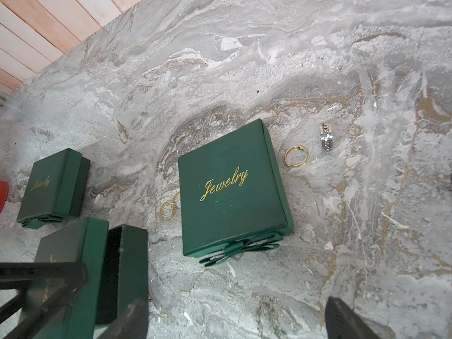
Where should a robot be, left or right of the marble, to pull it away from the side edge of the picture it's nearest? Format: JSON
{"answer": "left"}
As the wrist camera sees it, which direction, right or left, brings the gripper toward contact with the marble? Format: JSON
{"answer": "right"}
